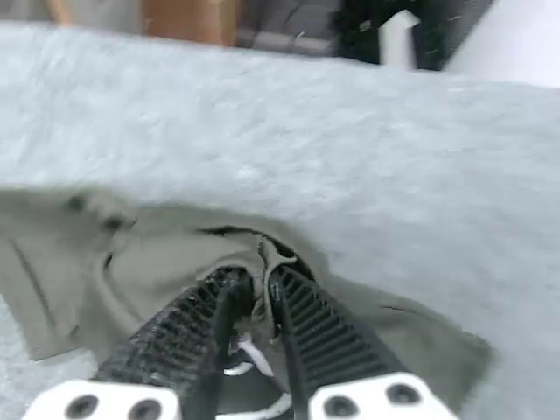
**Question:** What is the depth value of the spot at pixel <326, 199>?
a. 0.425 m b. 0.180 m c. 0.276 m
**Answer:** c

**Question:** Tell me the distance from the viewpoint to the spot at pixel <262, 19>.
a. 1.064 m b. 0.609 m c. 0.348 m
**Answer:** a

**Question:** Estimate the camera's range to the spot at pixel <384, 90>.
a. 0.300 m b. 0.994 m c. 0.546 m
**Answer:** a

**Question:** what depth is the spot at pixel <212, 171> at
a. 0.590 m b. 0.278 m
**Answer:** b

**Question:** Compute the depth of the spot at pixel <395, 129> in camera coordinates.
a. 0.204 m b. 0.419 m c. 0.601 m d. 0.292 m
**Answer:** d

